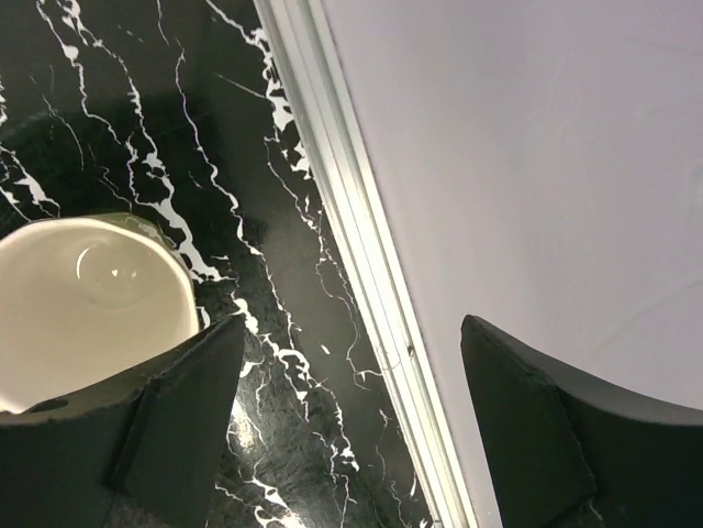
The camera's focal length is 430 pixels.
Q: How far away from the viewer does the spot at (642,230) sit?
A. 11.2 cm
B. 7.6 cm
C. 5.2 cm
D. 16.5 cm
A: D
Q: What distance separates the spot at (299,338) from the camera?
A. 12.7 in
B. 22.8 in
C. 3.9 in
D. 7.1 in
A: A
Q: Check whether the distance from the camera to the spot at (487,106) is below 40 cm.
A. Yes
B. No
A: A
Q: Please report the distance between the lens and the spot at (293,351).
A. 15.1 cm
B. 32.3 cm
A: B
